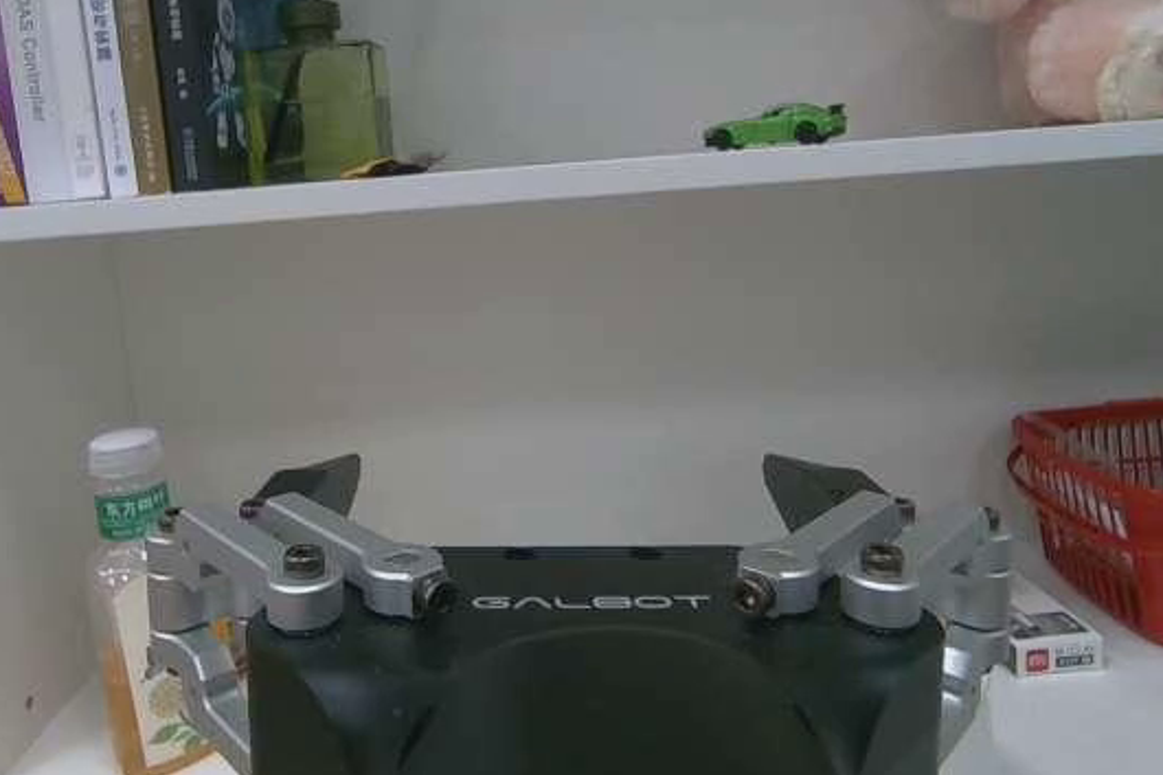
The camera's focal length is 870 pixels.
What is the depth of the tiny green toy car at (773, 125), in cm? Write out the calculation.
Real span ≈ 8.0 cm
Endpoints: (705, 131), (845, 120)
Span in the image = √((845 - 705)² + (131 - 120)²) = 140 px
Depth = focal length × real span / span in the image = 870 × 8.0 / 140 = 49.7 cm
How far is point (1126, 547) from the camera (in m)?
0.564
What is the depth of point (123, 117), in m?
0.506
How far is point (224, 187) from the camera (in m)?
0.531
